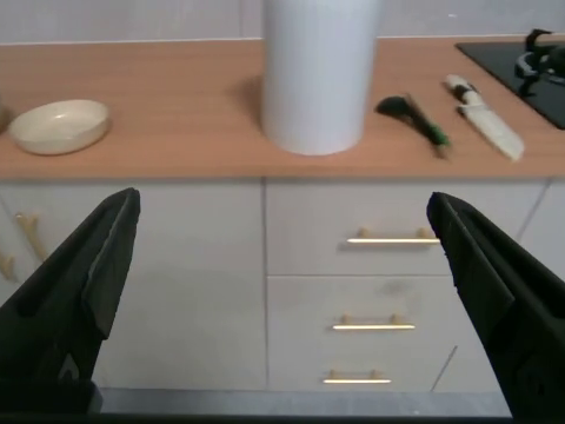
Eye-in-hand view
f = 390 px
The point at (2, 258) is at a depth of sixty-one centimetres.
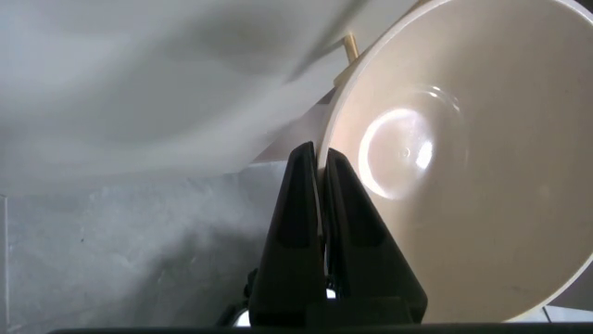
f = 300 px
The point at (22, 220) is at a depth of fifty-four centimetres.
